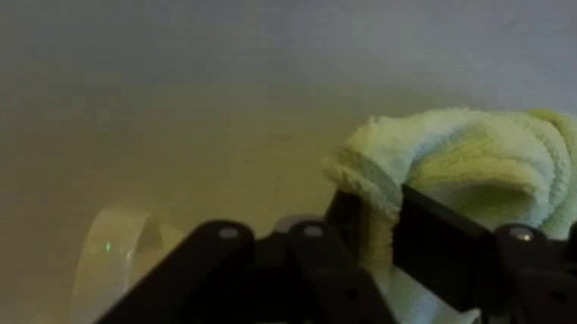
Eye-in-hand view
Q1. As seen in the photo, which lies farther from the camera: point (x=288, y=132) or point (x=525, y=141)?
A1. point (x=288, y=132)

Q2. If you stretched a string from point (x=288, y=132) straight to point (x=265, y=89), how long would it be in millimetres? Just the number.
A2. 22

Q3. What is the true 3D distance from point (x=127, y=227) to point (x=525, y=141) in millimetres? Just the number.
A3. 132

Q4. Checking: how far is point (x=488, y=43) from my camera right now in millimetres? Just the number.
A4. 217

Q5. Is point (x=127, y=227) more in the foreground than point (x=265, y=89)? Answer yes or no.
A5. Yes

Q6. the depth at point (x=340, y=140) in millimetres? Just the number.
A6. 239

